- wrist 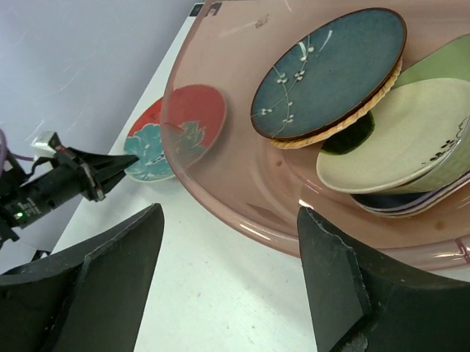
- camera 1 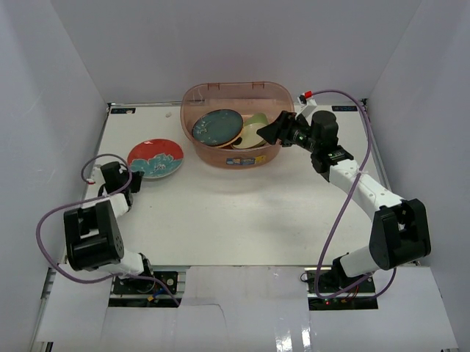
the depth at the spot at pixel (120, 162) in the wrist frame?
Roughly 56.2 cm.
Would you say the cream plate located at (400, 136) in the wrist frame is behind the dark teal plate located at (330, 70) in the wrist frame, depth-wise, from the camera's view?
no
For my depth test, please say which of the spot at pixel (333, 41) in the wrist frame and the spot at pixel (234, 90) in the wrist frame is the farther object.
The spot at pixel (234, 90) in the wrist frame is deeper.
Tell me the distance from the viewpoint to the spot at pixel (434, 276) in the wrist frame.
It's roughly 7.3 cm from the lens.
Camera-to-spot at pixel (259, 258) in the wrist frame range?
I'd estimate 41.0 cm.
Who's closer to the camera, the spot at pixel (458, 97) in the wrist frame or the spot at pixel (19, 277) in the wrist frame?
The spot at pixel (19, 277) in the wrist frame is nearer.
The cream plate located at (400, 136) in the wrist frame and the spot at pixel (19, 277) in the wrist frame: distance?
About 30.9 cm.
